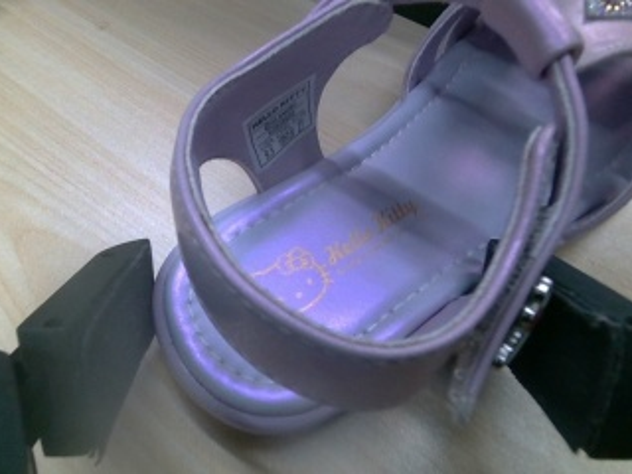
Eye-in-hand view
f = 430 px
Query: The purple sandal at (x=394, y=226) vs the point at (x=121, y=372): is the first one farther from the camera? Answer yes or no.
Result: Yes.
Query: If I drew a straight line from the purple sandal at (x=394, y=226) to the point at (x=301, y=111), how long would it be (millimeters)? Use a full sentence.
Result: The estimated distance from the point at (x=301, y=111) to the purple sandal at (x=394, y=226) is 40 mm.
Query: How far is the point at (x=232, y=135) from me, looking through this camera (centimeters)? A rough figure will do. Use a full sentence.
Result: The point at (x=232, y=135) sits 8 cm from the camera.
